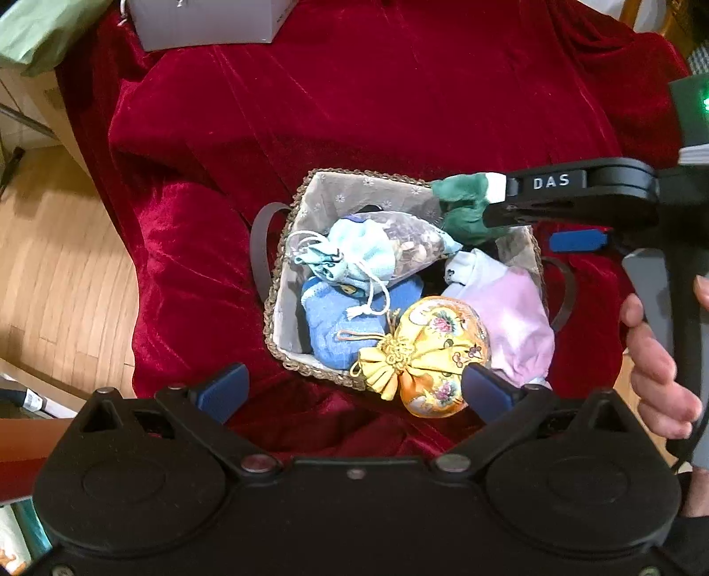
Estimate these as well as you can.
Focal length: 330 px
Q: what depth is the woven basket at pixel (284, 248) at
A. 183 centimeters B. 91 centimeters C. 23 centimeters D. 45 centimeters
A: C.
Q: Please determine how far apart the yellow embroidered pouch at pixel (430, 355) and the light blue drawstring pouch at pixel (350, 257) are.
A. 14 centimeters B. 7 centimeters
A: B.
Q: How far from the red velvet cloth at pixel (399, 111) is the woven basket at pixel (284, 248)?
A. 19 centimeters B. 11 centimeters C. 3 centimeters D. 6 centimeters
A: A.
Q: Is the light blue drawstring pouch at pixel (350, 257) more distant from the camera than 33 centimeters?
A. Yes B. No
A: B.
Q: Which one is farther, camera-wise: the red velvet cloth at pixel (399, 111) or the yellow embroidered pouch at pixel (430, 355)?
A. the red velvet cloth B. the yellow embroidered pouch
A: A.
Q: The surface at (398, 469) is how far from the surface at (303, 469)? Round it.
A: 2 centimeters
Q: At what distance from the camera does the surface at (398, 469) appear?
A. 6 centimeters B. 38 centimeters C. 21 centimeters D. 11 centimeters
A: A.
Q: Now determine: the surface at (334, 201) or the surface at (461, 212), which is farther from the camera?
A. the surface at (334, 201) B. the surface at (461, 212)
A: A.
